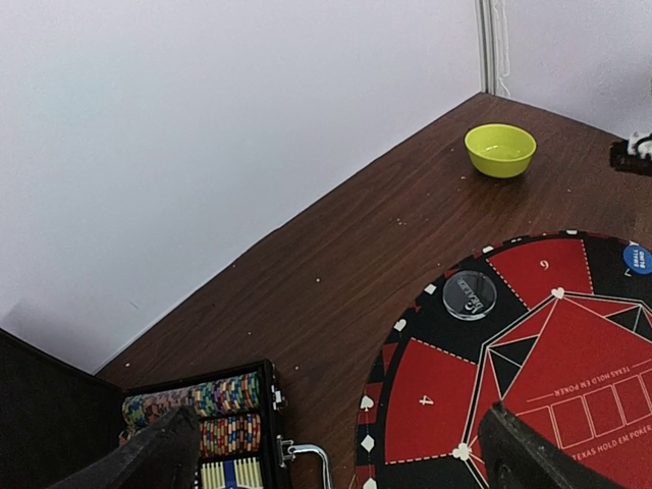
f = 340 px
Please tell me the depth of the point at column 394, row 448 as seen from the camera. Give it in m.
Maybe 0.280 m.

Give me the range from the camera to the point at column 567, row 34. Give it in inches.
About 19.3 in.

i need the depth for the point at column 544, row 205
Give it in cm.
It's roughly 43.0 cm from the lens.

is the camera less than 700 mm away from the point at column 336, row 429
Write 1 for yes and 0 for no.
1

